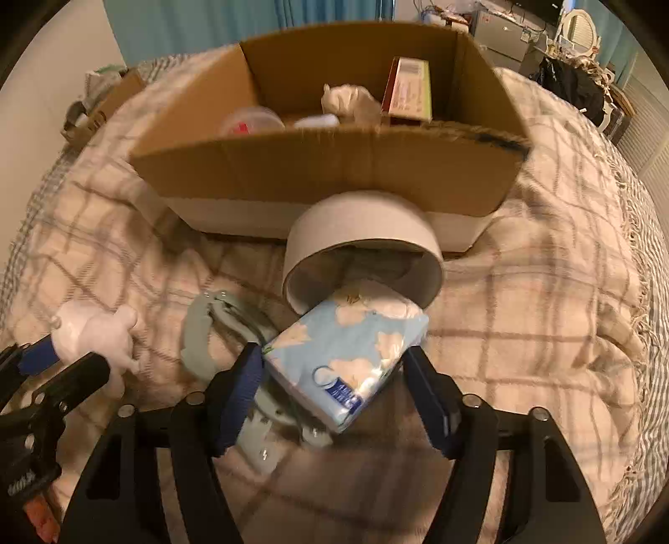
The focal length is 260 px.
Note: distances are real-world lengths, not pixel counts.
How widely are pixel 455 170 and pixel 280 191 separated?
8.0cm

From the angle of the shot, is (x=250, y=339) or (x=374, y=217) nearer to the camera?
(x=374, y=217)

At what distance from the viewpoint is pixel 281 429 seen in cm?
11.0

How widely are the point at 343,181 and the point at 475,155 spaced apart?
56 millimetres

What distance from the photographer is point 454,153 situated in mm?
80

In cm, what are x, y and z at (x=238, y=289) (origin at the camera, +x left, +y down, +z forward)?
(7.0, 0.7, 17.9)

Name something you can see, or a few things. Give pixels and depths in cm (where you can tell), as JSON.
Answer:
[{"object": "blue tissue pack", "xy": [346, 359], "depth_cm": 10.7}, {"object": "cardboard box", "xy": [334, 167], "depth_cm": 9.8}, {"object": "red-and-green carton", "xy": [407, 90], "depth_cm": 13.4}, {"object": "white tape roll", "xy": [359, 234], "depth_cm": 9.4}, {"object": "plaid blanket", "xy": [543, 301], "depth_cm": 12.5}, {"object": "white figurine", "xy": [96, 330]}]

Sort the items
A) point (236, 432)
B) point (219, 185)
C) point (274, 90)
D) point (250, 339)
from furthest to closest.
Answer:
point (274, 90)
point (250, 339)
point (219, 185)
point (236, 432)

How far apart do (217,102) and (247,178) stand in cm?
13.8

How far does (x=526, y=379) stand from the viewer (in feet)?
0.361

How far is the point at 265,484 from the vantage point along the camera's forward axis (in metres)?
0.085

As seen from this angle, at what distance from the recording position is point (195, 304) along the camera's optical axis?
6.52 inches

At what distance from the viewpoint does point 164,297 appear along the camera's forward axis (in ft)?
0.561

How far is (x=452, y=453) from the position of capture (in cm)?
6.0

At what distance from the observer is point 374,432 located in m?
0.108

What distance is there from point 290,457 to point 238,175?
137mm

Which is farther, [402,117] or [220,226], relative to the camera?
[220,226]

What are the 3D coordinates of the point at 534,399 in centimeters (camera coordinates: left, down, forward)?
(-11.0, 6.5, 9.8)
